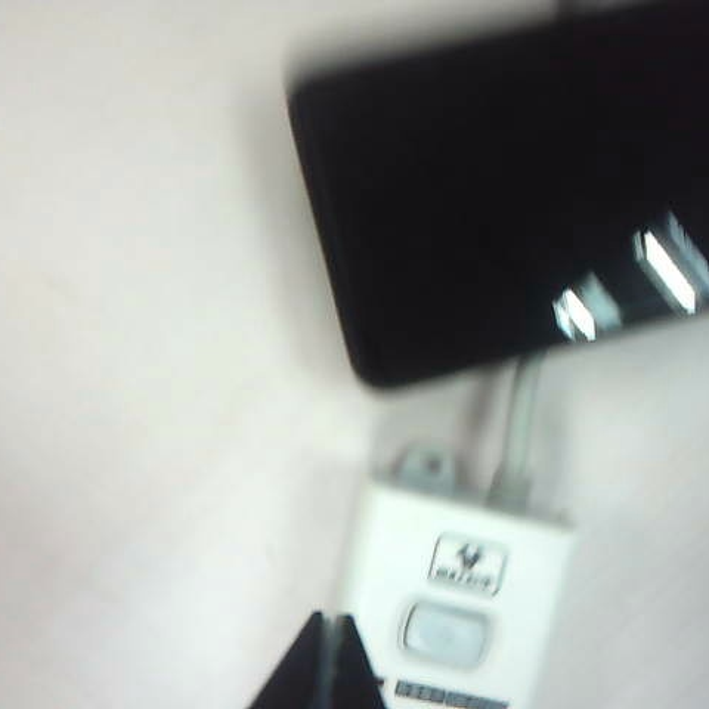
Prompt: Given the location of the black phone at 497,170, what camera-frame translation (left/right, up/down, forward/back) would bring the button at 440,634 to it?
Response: right: 0.5 inches, up: 4.6 inches, back: 0.1 inches

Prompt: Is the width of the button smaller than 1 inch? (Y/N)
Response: Y

